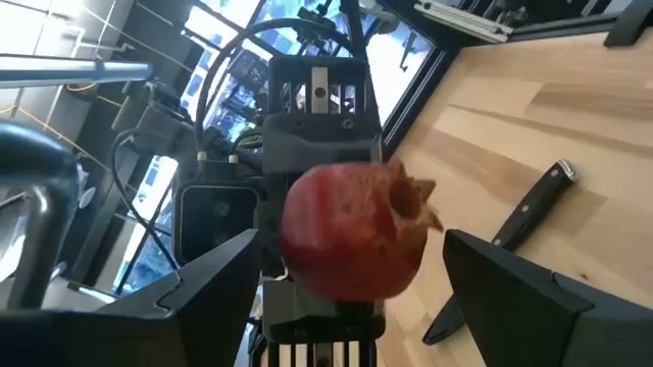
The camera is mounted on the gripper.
Question: What two moves in the plane normal to the approach direction would put the TCP in line with the fruit located at 353,229 in inches?
Answer: 0.1 inches left, 0.4 inches up.

Question: Distance of the fruit located at 353,229 from the lens in inches?
Answer: 3.8 inches.

